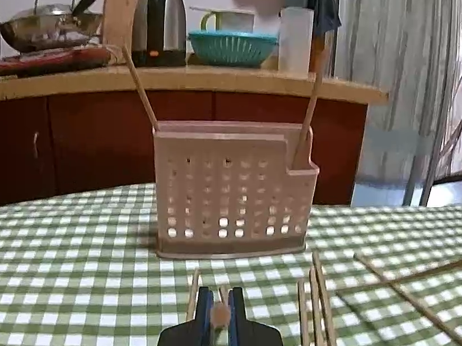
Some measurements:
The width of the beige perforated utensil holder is 0.178 meters.
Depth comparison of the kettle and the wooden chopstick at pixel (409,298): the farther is the kettle.
